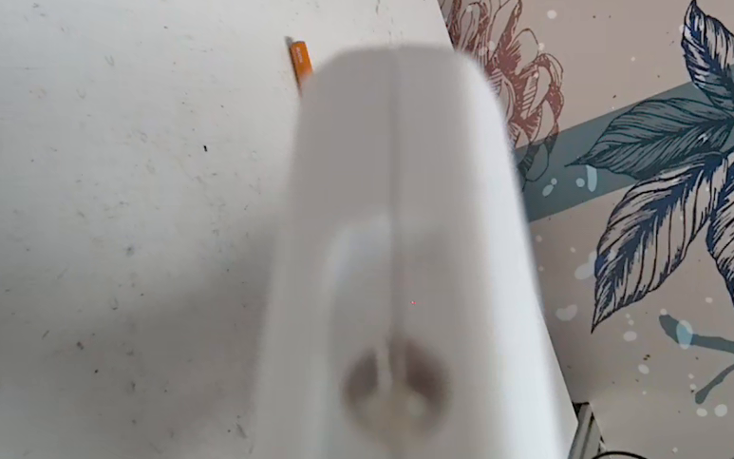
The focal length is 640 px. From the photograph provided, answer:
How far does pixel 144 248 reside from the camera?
27.4 centimetres

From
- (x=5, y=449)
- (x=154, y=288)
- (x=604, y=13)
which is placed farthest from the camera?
(x=604, y=13)

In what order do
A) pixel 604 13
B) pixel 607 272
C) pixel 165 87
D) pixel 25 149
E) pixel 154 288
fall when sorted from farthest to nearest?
1. pixel 607 272
2. pixel 604 13
3. pixel 165 87
4. pixel 154 288
5. pixel 25 149

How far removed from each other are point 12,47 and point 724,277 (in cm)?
70.6

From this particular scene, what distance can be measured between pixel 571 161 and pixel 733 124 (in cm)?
18.1

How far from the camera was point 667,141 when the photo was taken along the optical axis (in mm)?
698

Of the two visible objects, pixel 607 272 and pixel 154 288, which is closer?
pixel 154 288

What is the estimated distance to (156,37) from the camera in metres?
0.31

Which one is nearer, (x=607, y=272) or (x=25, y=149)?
(x=25, y=149)

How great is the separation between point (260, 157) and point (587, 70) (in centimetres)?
50.9

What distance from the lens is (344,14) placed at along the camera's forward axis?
50.4 cm

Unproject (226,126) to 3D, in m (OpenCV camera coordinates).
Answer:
(-0.073, -0.052, 0.341)

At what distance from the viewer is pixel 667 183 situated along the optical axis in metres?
0.71

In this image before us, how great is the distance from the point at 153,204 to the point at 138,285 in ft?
0.12

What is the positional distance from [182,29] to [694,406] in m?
0.68

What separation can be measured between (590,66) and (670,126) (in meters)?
0.11

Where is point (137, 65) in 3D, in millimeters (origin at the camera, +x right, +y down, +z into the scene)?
(-104, -72, 297)

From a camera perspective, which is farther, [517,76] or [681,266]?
[517,76]

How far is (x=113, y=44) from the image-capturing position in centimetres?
28.7

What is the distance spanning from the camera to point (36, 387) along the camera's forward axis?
0.22m

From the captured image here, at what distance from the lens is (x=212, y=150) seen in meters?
0.33

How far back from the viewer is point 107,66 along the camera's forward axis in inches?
11.08

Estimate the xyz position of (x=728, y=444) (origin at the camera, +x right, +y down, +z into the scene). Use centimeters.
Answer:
(41.2, 22.4, 72.3)
